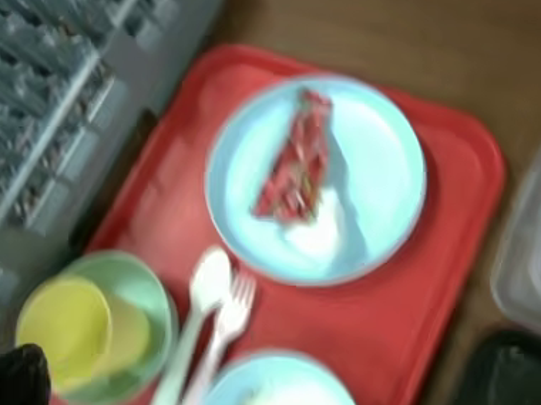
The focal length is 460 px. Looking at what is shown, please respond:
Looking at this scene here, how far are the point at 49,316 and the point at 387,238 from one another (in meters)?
0.262

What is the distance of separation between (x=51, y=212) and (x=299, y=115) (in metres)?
0.229

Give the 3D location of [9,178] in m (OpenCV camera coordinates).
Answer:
(-0.269, -0.025, 0.472)

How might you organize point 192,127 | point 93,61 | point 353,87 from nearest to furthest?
point 93,61 < point 353,87 < point 192,127

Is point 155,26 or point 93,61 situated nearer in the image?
point 93,61

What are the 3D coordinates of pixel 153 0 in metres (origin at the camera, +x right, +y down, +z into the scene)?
(-0.104, -0.179, 0.407)

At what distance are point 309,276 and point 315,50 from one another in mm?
222

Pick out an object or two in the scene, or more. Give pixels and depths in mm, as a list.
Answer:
- blue bowl (272, 378): 348 mm

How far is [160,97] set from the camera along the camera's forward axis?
45.6 cm

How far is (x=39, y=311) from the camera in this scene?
1.098 ft

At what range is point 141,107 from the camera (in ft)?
1.443

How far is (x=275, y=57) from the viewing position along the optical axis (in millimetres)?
437

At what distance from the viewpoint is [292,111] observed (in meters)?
0.423

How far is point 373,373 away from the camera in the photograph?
0.355 meters

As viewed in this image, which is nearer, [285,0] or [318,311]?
[318,311]

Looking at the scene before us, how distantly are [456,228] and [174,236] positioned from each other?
0.242m

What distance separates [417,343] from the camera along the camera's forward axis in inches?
13.82

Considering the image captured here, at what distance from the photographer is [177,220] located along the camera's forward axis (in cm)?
42.5
